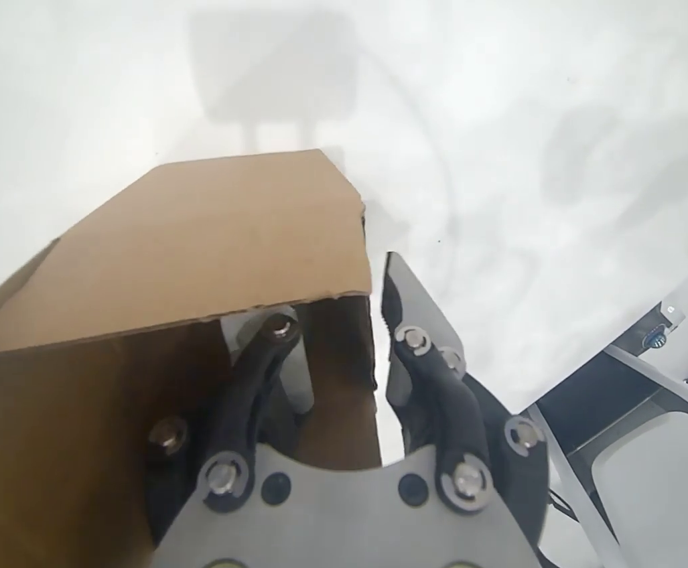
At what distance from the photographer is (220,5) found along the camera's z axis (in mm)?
114

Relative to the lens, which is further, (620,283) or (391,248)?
(620,283)

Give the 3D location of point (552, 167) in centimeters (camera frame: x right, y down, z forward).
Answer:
(12.4, -6.9, 18.1)

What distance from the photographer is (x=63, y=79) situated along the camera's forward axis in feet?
0.379

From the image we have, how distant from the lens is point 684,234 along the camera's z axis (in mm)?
237

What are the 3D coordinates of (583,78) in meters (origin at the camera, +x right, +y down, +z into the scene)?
(0.128, -0.110, 0.156)

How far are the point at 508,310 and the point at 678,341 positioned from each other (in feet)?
5.793

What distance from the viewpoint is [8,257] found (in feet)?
0.481

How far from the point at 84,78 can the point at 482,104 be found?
17.8 centimetres

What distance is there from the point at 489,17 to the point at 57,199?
0.701 ft

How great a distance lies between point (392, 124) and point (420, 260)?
0.268 feet

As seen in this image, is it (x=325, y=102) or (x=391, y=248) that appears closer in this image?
(x=325, y=102)

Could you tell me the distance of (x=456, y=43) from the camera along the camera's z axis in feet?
0.448

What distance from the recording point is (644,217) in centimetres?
21.8

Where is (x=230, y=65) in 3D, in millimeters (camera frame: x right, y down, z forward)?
(-47, -90, 125)

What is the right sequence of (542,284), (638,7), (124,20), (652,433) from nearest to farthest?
(124,20) → (638,7) → (542,284) → (652,433)

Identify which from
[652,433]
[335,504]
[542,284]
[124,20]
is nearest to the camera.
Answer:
[335,504]

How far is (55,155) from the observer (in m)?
0.129

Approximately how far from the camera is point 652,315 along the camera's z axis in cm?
66.1

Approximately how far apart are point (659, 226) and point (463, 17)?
8.80 inches

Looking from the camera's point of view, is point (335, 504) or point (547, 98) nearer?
point (335, 504)

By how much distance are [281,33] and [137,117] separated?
0.070 meters

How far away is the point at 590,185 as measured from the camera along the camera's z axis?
0.633 feet
